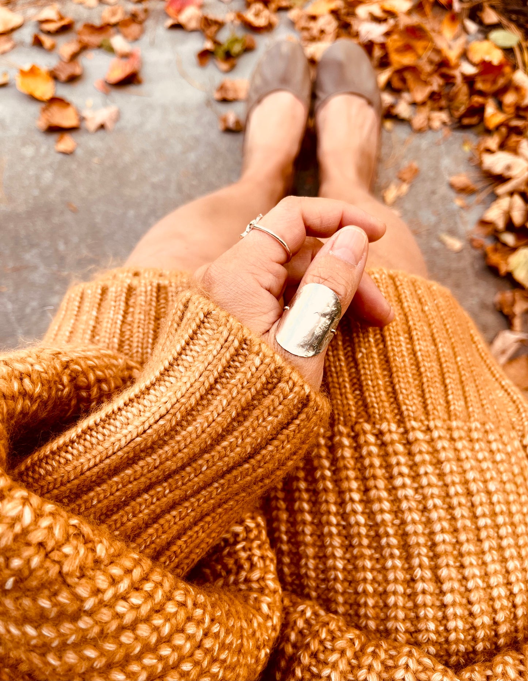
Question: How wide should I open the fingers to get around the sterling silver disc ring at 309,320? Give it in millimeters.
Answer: 19mm

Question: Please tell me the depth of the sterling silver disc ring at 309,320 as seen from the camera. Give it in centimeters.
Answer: 19.9cm

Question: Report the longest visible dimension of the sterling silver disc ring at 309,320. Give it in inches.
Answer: 1.0in

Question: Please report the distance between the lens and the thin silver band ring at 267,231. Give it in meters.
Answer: 0.205m

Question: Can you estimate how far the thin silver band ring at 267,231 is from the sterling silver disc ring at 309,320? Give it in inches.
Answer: 1.4in

